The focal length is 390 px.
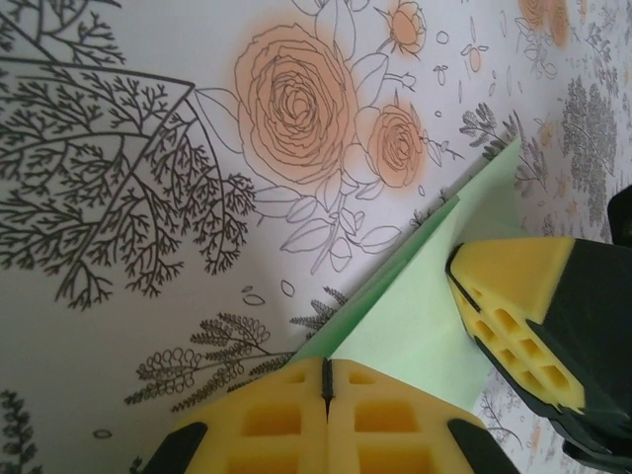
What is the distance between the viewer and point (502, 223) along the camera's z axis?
18.7 centimetres

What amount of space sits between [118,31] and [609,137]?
0.382 metres

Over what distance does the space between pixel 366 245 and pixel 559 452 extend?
290mm

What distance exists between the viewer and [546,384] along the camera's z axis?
13.5 centimetres

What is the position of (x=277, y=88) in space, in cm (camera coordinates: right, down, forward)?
(-1.0, -3.6, 9.3)

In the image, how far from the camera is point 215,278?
0.086m

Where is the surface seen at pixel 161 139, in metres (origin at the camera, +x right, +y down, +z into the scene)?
(-0.031, -0.019, 0.075)

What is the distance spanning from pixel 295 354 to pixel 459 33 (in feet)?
0.437

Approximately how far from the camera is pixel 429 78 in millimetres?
136

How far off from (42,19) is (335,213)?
0.074 meters

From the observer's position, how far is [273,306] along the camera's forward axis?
0.097 m

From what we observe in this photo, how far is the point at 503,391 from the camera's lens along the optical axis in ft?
0.672

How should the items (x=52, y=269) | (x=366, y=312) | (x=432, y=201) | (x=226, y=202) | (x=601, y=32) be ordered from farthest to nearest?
(x=601, y=32) > (x=432, y=201) > (x=366, y=312) > (x=226, y=202) > (x=52, y=269)

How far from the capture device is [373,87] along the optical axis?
4.58 inches

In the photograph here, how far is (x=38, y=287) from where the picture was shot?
0.209 feet

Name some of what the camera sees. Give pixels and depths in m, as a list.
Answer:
- point [415,326]: 0.139 m

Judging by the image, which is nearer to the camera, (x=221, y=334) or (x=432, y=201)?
(x=221, y=334)

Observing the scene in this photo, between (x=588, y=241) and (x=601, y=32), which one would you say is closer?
(x=588, y=241)
